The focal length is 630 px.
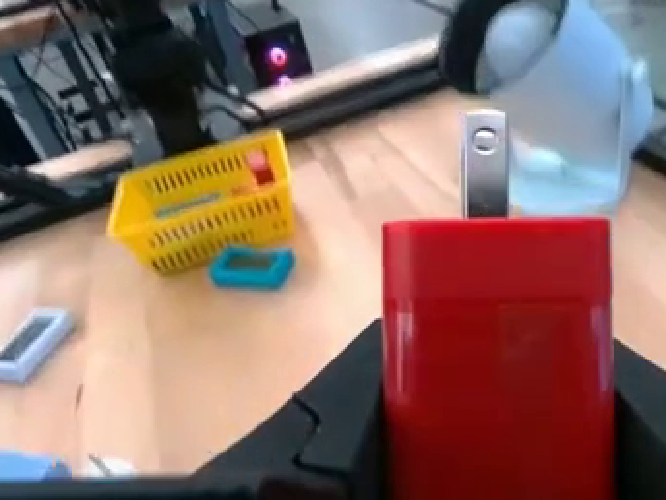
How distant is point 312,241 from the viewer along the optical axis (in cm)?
55.1

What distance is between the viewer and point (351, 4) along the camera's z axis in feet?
13.665

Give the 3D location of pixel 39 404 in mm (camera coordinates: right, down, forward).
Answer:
(-202, 107, 473)

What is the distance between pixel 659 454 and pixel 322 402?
0.037 metres

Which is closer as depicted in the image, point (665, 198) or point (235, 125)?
point (665, 198)

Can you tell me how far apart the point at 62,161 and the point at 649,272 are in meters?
0.705

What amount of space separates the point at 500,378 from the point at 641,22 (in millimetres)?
3425

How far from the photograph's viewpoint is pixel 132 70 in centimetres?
63.2

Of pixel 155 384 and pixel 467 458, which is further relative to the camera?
pixel 155 384

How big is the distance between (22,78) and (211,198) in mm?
1530

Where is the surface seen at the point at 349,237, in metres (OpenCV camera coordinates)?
(0.016, -0.011, 0.541)

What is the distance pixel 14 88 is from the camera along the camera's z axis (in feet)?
6.233

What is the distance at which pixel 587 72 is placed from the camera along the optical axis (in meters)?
0.400

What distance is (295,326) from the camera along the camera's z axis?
1.527 ft

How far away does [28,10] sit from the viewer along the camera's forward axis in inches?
71.26

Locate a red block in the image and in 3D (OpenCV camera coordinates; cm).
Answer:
(498, 361), at (2.0, 1.3, 7.2)

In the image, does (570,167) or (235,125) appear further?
(235,125)

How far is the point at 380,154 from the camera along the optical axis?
649 millimetres
